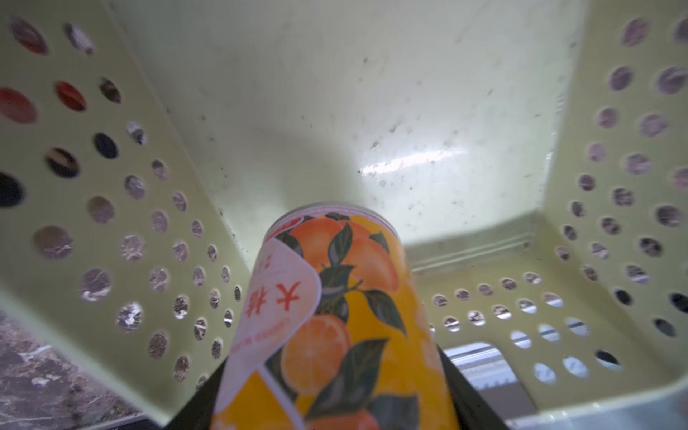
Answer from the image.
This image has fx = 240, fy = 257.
From the lens, the spot at pixel column 620, row 309 is about 11.4cm away.
The segment joining the spot at pixel column 442, row 357 and the spot at pixel column 487, row 112 has a length of 10.8cm.
The camera sees the spot at pixel column 521, row 57 at a depth of 10.9cm.
